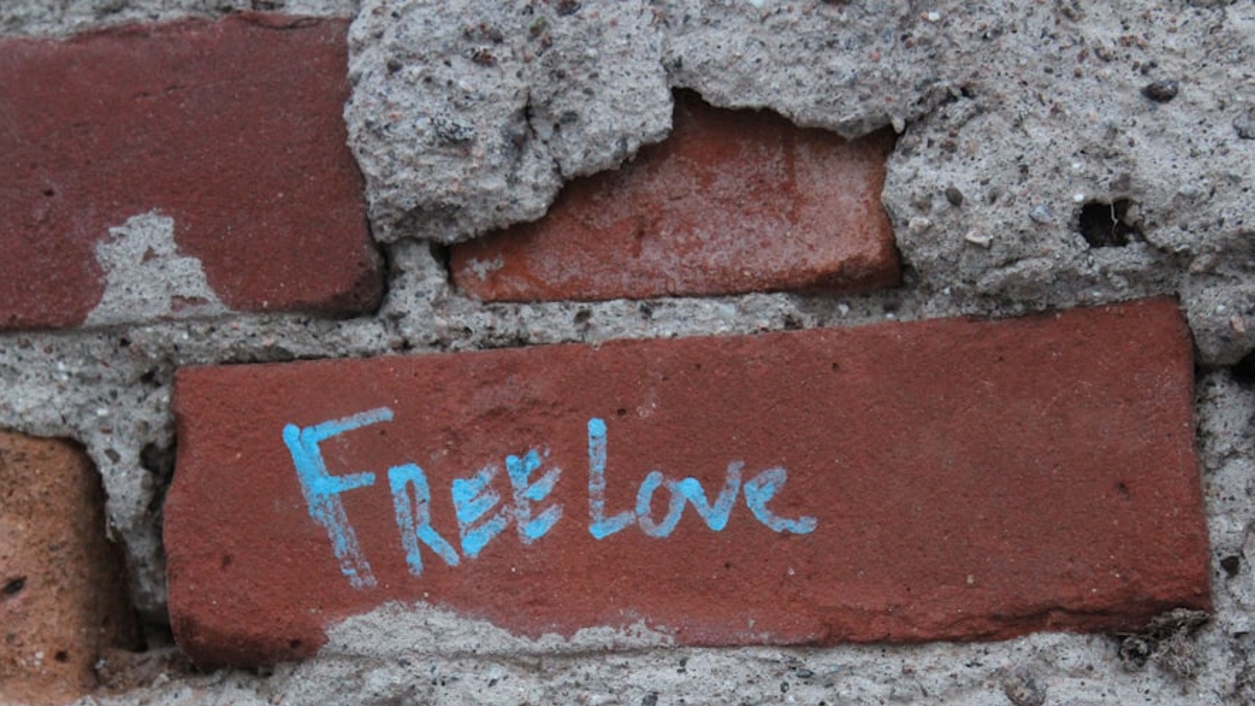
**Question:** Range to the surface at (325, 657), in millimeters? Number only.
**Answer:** 424

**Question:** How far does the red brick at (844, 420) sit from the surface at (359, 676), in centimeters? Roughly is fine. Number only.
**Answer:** 12

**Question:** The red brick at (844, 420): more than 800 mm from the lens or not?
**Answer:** no

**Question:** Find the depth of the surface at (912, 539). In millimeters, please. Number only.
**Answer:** 404

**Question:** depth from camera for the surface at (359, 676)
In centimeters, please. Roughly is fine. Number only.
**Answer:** 42

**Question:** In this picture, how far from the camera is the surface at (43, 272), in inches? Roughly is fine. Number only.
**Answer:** 17

